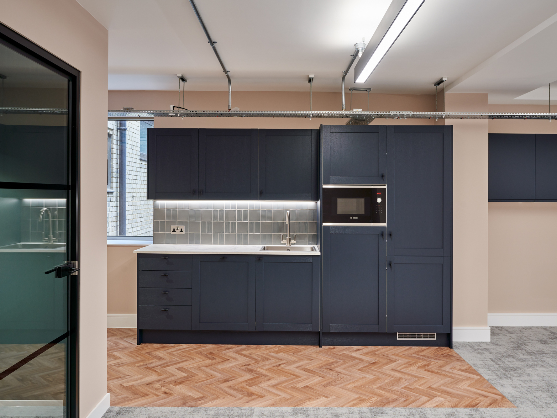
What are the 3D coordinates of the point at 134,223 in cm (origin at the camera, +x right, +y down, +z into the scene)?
(-192, 20, 456)

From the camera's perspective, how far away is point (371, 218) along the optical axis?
377 cm

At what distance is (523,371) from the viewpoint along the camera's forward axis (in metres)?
3.26

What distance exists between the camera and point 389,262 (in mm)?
3765

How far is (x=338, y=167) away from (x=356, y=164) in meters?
0.20

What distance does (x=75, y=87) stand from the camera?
7.16 feet

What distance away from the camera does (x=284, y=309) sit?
3.75m

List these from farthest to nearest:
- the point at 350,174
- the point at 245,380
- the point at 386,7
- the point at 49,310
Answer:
1. the point at 350,174
2. the point at 245,380
3. the point at 386,7
4. the point at 49,310

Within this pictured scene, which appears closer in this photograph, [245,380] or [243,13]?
[243,13]

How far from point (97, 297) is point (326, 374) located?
2.06 metres

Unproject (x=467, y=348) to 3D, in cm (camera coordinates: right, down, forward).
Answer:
(205, 152, 382)

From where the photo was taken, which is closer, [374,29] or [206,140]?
[374,29]

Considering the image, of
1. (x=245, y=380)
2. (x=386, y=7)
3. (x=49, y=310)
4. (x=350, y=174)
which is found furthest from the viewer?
(x=350, y=174)

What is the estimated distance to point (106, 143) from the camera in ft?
8.37

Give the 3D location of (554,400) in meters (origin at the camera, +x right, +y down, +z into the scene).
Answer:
(2.16, 1.50, 2.77)

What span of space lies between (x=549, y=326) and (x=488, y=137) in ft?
8.32

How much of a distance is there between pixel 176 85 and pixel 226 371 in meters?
3.20

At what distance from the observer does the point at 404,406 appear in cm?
266

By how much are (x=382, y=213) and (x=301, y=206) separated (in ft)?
3.29

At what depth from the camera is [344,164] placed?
380 cm

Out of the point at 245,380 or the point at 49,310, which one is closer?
the point at 49,310

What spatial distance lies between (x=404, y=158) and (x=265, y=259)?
1858mm

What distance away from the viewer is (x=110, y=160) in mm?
4488
